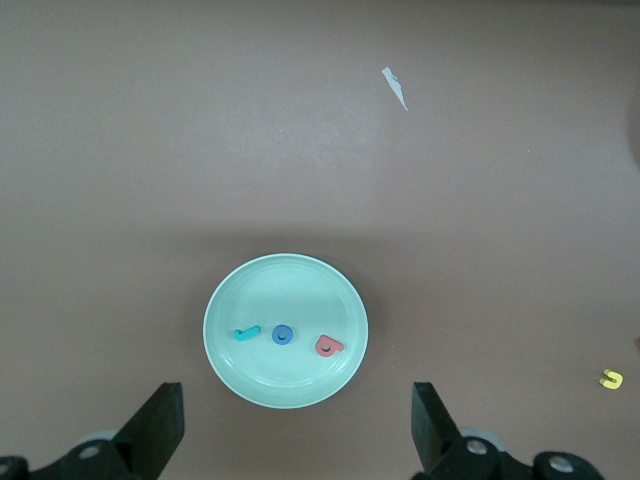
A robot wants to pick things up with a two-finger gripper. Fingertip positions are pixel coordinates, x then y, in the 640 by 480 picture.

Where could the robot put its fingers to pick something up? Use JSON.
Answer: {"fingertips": [[199, 320], [269, 326]]}

